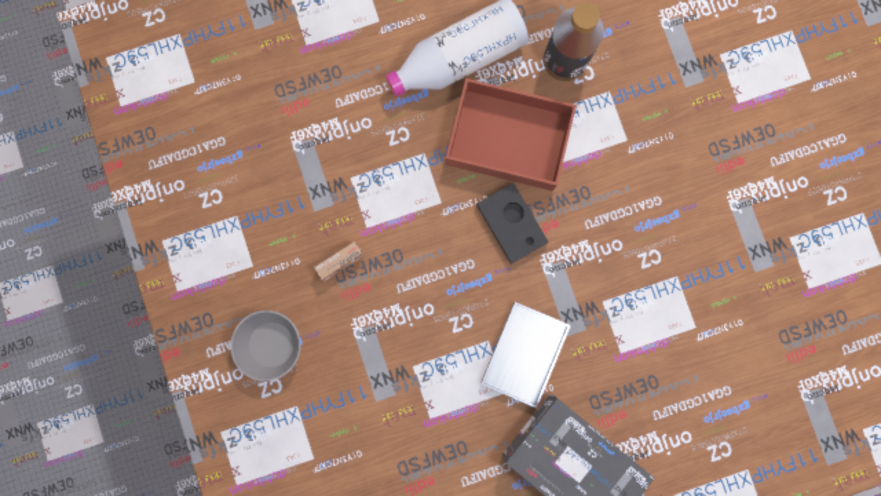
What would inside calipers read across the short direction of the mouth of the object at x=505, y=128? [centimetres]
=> 9.7 cm
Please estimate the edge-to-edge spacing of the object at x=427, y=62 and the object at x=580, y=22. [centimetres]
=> 2.4 cm
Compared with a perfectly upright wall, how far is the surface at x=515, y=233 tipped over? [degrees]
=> 90 deg
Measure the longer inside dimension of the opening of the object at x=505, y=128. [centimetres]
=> 13.4 cm
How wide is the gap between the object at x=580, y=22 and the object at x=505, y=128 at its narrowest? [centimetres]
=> 3.9 cm
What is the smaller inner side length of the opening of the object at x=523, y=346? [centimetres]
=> 7.0 cm
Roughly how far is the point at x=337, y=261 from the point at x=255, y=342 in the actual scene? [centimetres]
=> 14.8 cm
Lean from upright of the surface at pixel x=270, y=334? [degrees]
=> 90 deg
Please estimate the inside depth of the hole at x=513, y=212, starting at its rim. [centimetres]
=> 1.2 cm
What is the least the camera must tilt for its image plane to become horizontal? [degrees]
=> 5 deg
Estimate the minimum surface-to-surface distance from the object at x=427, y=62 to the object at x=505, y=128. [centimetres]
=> 0.6 cm
